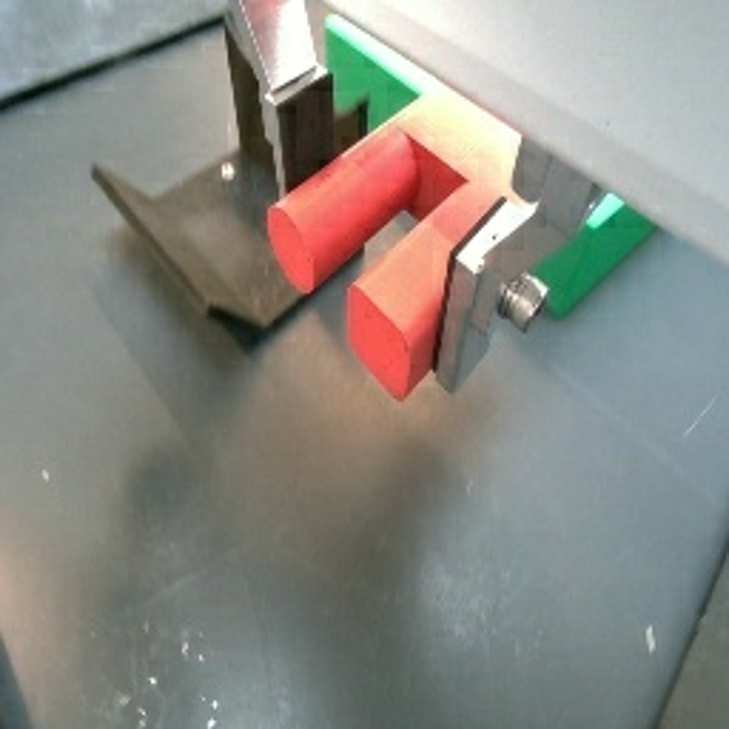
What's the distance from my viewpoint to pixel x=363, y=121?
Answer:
8.9 inches
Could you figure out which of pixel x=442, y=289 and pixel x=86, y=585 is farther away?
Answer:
pixel x=86, y=585
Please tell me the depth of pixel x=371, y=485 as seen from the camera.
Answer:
7.9 inches
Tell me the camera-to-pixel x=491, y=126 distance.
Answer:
6.4 inches
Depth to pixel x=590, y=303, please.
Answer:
10.2 inches
